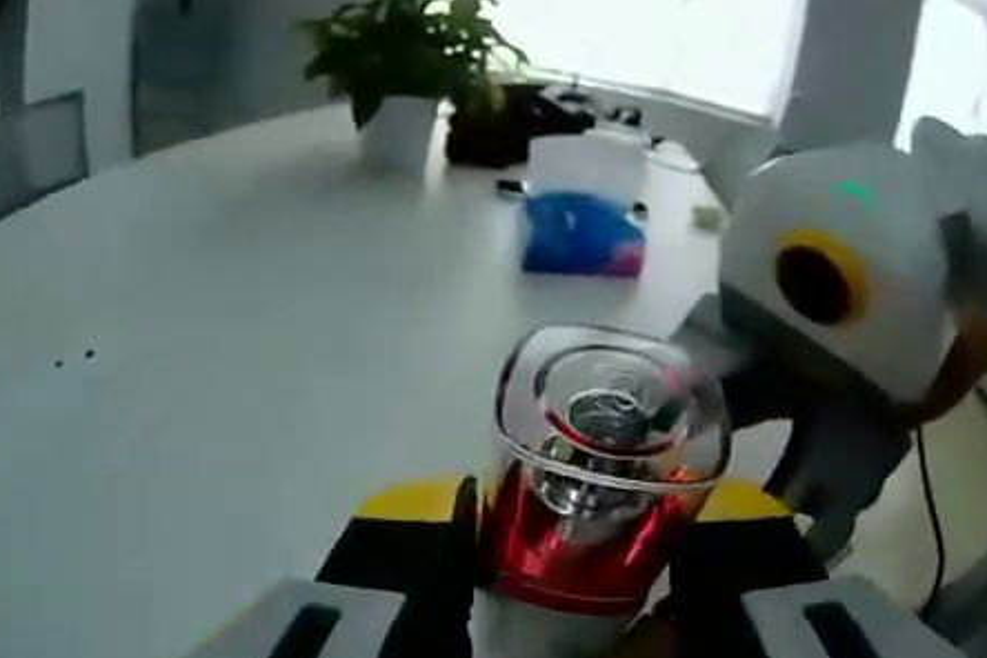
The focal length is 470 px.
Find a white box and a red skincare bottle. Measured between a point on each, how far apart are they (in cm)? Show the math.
White box: at (590, 163), depth ≈ 49.4 cm
Red skincare bottle: at (581, 539), depth ≈ 7.8 cm
Gap across the image ≈ 17.4 cm
Depth gap = 49.4 − 7.8 = 41.6 cm
Distance = √(gap across the image² + depth gap²) = √(17.4² + 41.6²) = 45.1 cm
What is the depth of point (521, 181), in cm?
77.5
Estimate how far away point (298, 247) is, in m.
0.45
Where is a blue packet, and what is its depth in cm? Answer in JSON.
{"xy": [581, 232], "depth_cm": 48.1}
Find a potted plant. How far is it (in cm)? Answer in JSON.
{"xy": [396, 65], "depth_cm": 63.0}
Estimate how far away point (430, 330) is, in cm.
36.5
